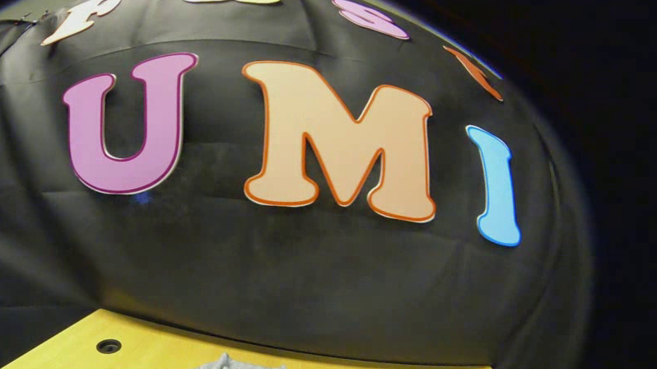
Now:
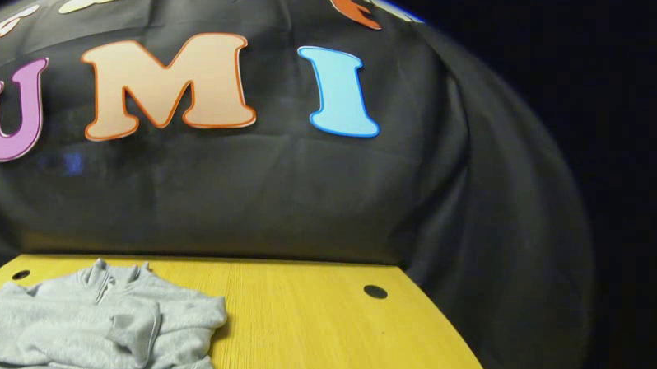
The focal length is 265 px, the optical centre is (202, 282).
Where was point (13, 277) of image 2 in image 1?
[99, 348]
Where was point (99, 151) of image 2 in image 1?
[249, 213]
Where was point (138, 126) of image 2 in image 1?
[317, 196]
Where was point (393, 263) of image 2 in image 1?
[488, 364]
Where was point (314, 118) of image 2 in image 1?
[480, 221]
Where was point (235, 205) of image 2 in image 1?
[393, 311]
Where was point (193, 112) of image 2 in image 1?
[380, 193]
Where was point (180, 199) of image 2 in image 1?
[340, 297]
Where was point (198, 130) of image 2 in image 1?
[379, 218]
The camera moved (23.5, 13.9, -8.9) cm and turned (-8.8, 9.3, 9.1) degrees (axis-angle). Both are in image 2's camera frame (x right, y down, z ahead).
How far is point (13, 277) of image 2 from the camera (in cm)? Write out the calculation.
In image 1: (99, 348)
Lens distortion: too large to triangulate
Depth by eye ≈ 60.3 cm
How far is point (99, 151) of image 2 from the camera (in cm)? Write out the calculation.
In image 1: (249, 213)
Lens distortion: too large to triangulate
Depth by eye ≈ 51.6 cm
